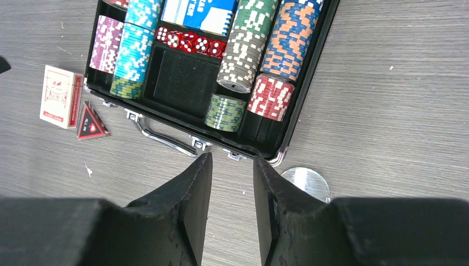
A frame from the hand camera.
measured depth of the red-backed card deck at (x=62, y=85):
37.8 cm
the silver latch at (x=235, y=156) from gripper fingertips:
11.7 cm
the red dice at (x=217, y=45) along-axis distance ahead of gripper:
16.7 cm
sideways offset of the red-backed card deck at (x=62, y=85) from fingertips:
27.4 cm to the left
